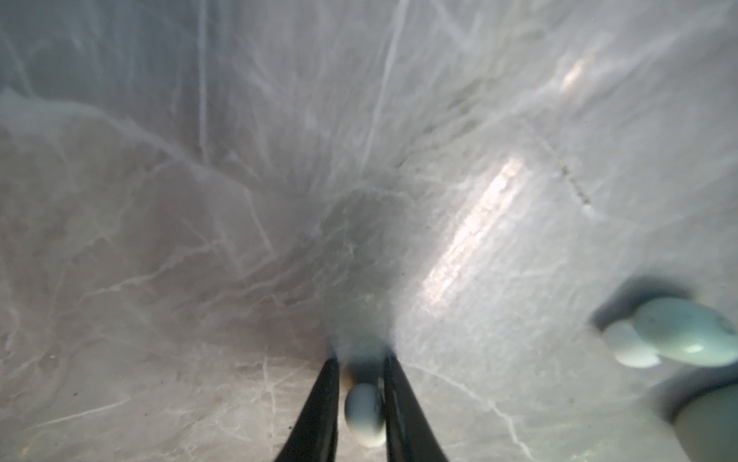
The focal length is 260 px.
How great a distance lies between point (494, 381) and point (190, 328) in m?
0.11

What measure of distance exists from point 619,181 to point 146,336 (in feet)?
0.49

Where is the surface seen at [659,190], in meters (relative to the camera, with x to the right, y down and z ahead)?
(0.070, -0.009, 0.066)

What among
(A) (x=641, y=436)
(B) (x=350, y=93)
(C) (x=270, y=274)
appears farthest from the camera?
(A) (x=641, y=436)

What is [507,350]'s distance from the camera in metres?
0.09

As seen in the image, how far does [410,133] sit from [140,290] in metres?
0.09

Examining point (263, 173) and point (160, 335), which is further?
point (160, 335)

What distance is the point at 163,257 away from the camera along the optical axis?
7.6 cm

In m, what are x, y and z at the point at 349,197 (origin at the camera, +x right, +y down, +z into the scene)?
(-0.005, -0.008, 0.067)

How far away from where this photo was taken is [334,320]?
0.09 metres

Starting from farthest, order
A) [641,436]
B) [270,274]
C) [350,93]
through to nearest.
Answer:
[641,436], [270,274], [350,93]

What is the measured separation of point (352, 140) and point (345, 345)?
0.07 m

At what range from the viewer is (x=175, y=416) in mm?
114

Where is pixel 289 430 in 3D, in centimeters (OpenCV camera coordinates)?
(-3.5, 8.2, 11.7)

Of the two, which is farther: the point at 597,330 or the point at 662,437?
the point at 662,437

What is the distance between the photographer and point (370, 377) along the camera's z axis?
99 millimetres

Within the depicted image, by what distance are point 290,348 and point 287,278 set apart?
0.096 feet

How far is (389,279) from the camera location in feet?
0.26

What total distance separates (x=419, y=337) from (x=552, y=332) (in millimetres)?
43

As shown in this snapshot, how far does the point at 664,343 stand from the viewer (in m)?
0.07

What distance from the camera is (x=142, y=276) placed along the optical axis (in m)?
0.08

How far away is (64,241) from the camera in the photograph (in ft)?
0.24

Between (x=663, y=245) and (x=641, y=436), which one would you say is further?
(x=641, y=436)
